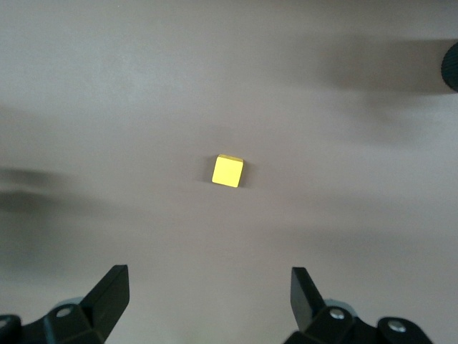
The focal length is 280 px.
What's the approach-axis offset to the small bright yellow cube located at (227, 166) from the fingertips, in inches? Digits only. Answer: 14.1
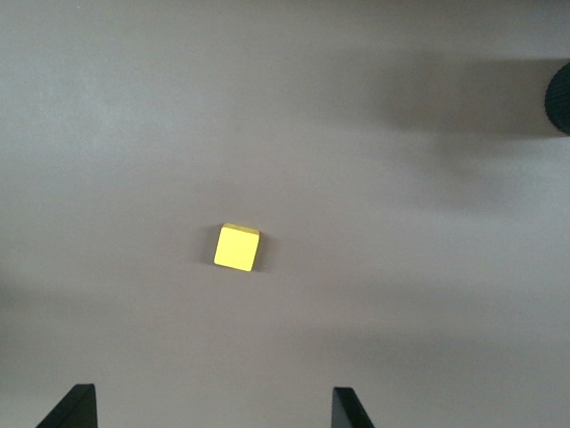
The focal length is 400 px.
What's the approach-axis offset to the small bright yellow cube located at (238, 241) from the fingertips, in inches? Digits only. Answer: 14.1
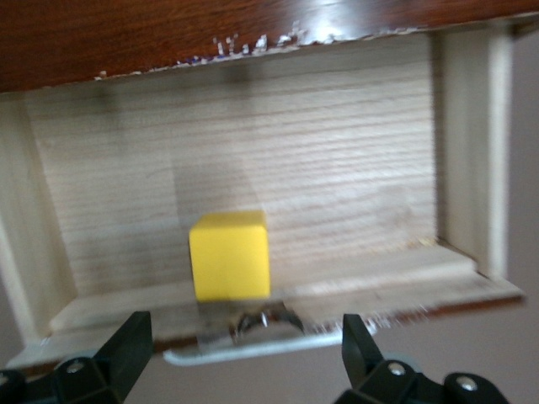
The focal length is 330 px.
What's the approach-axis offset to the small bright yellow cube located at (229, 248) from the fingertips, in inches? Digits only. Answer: 1.8
